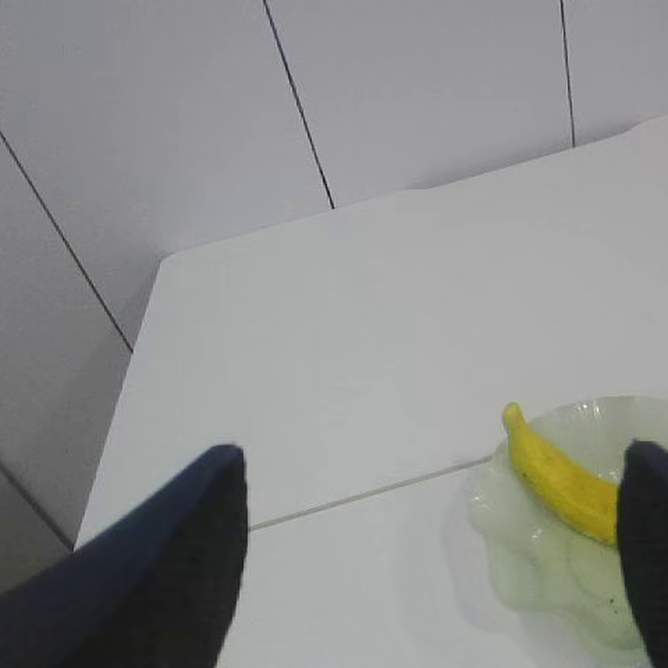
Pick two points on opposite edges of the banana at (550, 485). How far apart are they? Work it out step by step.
True span ~ 3.8 cm
Endpoints: (540, 499), (571, 461)
Apparent span = sqrt((571 - 540)**2 + (499 - 461)**2) = 49 px
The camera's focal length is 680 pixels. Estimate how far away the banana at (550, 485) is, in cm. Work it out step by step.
Distance = focal length * true span / apparent span = 680 * 3.8 / 49 = 52.7 cm
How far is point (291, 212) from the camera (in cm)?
110.1
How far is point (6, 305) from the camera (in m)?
1.12
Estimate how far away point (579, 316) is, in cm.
74.3
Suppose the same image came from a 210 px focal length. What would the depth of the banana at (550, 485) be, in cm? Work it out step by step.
Distance = focal length * true span / apparent span = 210 * 3.8 / 49 = 16.3 cm
